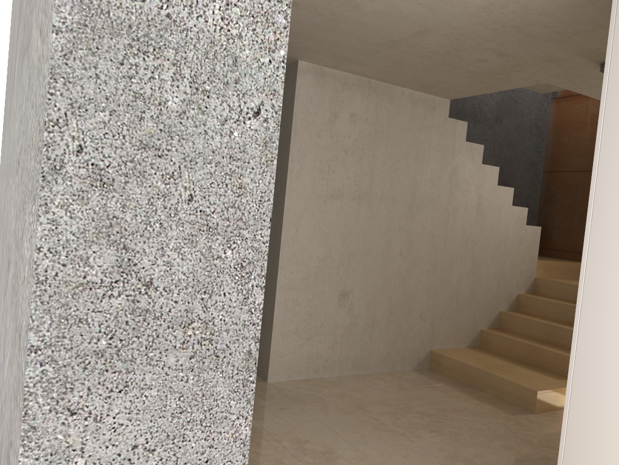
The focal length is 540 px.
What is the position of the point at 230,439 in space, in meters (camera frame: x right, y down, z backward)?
(-0.08, 0.20, -0.51)

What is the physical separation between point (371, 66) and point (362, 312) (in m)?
2.02

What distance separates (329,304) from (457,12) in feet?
7.97

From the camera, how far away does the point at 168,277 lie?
468 mm

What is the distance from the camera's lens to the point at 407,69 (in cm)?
405

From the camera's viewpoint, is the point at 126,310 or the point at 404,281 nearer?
the point at 126,310

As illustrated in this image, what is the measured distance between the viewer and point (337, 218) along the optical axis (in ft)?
14.4

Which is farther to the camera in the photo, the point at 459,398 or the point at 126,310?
the point at 459,398

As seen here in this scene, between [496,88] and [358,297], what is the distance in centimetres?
205

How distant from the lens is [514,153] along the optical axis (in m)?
6.58

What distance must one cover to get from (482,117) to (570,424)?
472 cm

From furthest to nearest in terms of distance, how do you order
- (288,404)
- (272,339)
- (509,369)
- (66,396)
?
(509,369) > (272,339) > (288,404) > (66,396)

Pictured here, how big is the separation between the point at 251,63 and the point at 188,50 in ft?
0.20

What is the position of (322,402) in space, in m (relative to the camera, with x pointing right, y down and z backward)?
(0.09, 1.22, -3.87)

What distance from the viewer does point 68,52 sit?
1.36ft

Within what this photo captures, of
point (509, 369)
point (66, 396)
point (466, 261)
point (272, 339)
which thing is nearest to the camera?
point (66, 396)

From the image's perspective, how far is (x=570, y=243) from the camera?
6490 millimetres

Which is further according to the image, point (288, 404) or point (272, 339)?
point (272, 339)

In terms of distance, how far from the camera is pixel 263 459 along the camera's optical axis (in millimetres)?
2905

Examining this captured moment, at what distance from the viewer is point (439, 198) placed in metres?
4.93

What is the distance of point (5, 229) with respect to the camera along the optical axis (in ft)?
4.25

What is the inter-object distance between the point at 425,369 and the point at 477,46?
2.93 m

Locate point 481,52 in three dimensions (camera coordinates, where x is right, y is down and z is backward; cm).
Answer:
(112, -117, -350)
